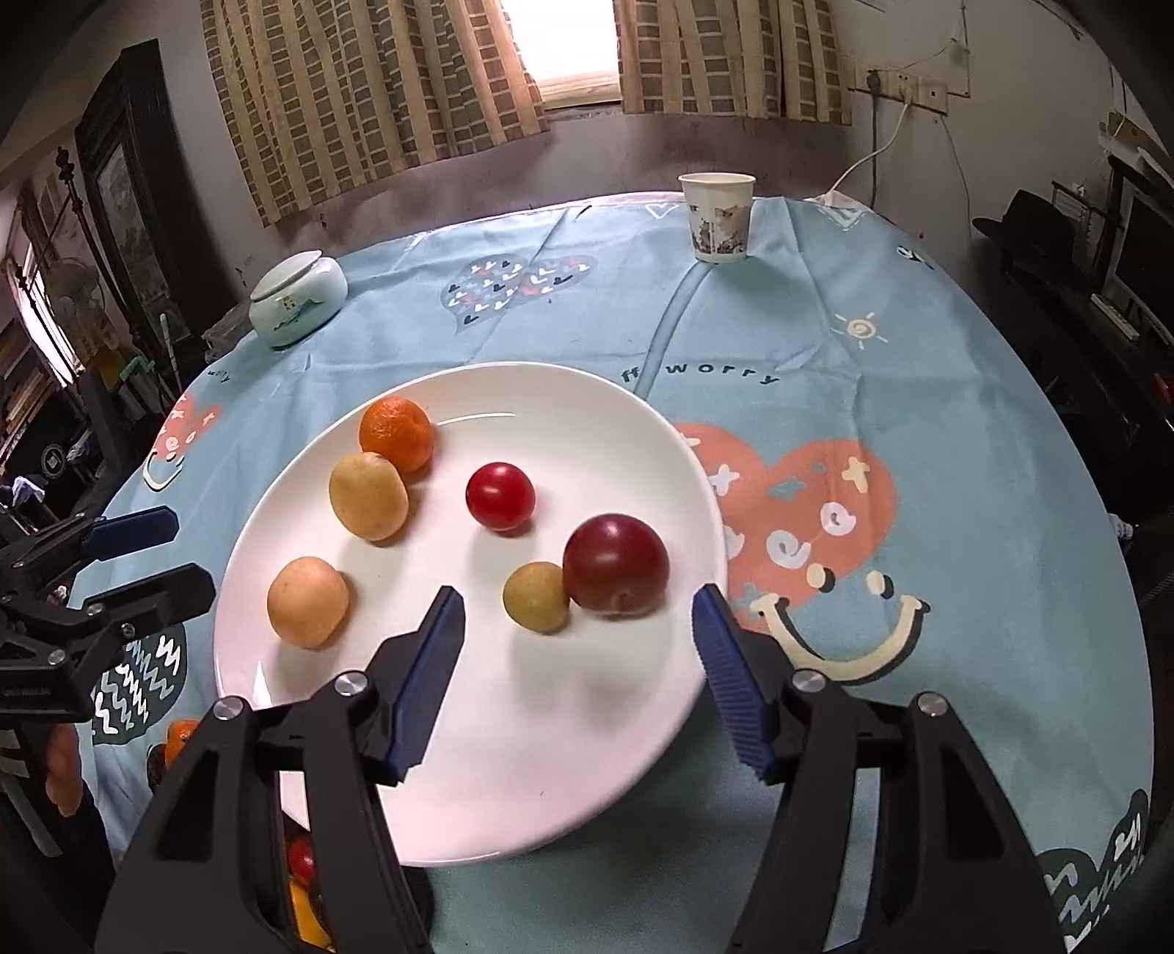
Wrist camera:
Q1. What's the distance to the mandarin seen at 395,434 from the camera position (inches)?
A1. The depth is 9.1 inches.

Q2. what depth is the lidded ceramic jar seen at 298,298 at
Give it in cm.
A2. That's 42.1 centimeters.

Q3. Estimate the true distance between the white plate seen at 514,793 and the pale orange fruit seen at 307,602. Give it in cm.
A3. The distance is about 12.4 centimeters.

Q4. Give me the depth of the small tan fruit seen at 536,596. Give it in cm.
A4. It's roughly 16.5 centimeters from the lens.

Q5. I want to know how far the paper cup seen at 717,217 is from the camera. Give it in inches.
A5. Roughly 13.5 inches.

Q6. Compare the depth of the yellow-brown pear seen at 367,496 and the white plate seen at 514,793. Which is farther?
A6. The yellow-brown pear is more distant.

